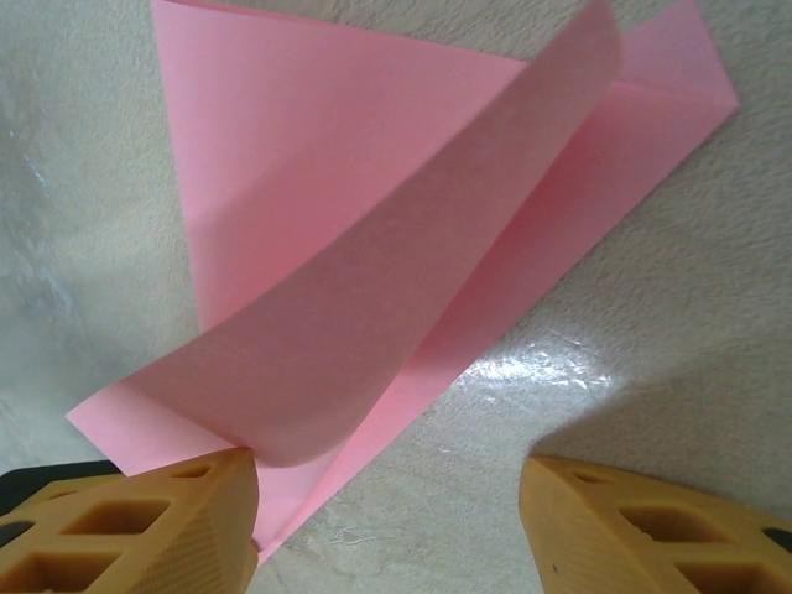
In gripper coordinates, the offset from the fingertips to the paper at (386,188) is 0.1 inches left, 2.1 inches up and 0.3 inches forward.
